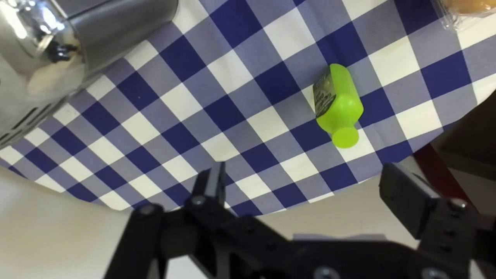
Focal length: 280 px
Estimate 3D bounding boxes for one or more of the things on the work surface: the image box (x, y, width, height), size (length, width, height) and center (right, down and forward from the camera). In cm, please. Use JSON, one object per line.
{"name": "green bottle", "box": [313, 64, 50, 84], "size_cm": [4.2, 2.9, 12.1], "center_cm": [8.7, -4.2, 28.5]}

